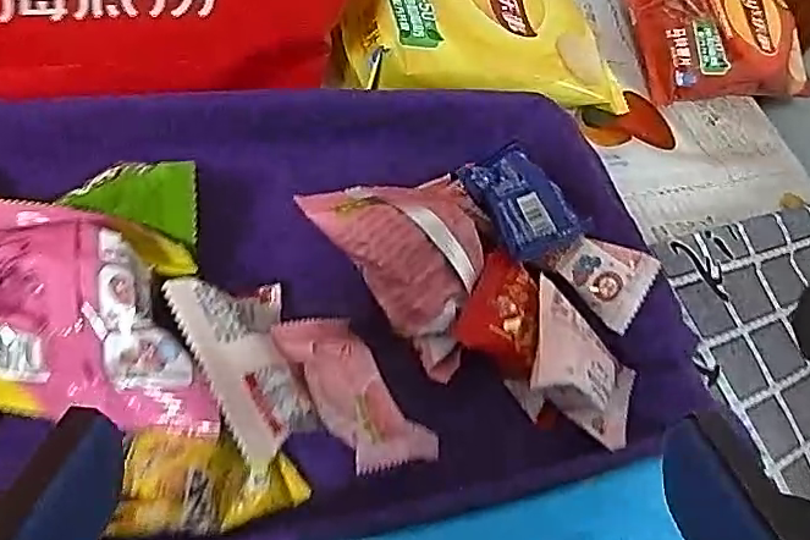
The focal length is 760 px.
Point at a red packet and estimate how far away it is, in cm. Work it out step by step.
Location: (496, 319)
Edges: (468, 298), (538, 330)
Apparent size = √((538 − 468)² + (330 − 298)²) = 77 px
Physical size ≈ 3.3 cm
Depth = focal length × physical size / apparent size = 760 × 3.3 / 77 = 32.6 cm
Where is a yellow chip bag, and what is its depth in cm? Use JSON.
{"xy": [488, 32], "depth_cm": 42.3}
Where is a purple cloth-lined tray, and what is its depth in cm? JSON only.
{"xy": [286, 130], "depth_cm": 36.2}
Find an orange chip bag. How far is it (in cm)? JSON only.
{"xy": [714, 26], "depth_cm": 52.0}
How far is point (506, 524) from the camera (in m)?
0.235
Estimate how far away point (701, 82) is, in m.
0.514
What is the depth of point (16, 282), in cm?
23.5
